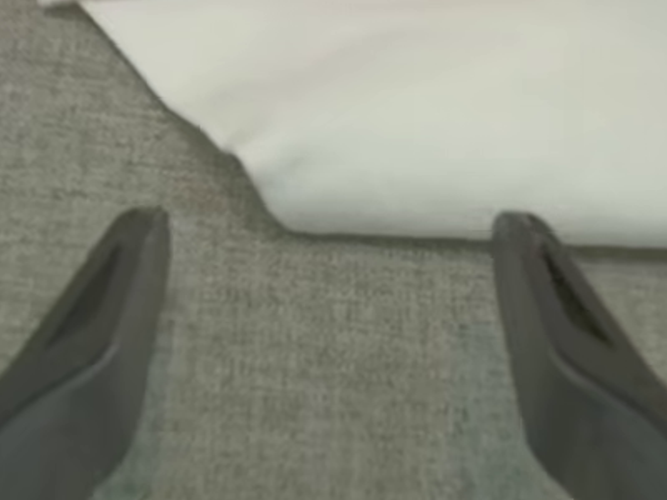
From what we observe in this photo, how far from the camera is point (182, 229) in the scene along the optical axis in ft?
0.39

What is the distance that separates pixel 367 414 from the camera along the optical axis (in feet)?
0.37

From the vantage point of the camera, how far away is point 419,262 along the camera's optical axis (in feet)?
0.40

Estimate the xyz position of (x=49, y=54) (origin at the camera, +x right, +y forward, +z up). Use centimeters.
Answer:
(-4.5, 12.5, 3.1)

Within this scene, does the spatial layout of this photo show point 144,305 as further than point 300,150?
No

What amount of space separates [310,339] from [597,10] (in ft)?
0.24

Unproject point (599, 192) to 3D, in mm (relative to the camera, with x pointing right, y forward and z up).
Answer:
(39, 120, 9)

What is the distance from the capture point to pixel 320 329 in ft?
0.38

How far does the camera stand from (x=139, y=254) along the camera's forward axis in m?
0.09

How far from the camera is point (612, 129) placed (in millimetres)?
123

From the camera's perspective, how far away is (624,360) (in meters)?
0.08

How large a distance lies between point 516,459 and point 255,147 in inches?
2.22

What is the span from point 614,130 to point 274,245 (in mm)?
54

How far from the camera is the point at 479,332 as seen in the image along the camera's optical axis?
121mm

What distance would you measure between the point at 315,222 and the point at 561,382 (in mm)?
47

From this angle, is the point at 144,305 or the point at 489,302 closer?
the point at 144,305

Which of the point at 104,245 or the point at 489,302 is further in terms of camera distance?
the point at 489,302

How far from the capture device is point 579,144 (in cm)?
12.0

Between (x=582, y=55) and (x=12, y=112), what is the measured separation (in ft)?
0.29

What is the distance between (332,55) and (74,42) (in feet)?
0.14

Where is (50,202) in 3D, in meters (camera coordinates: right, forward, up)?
(-0.041, 0.116, 0.007)
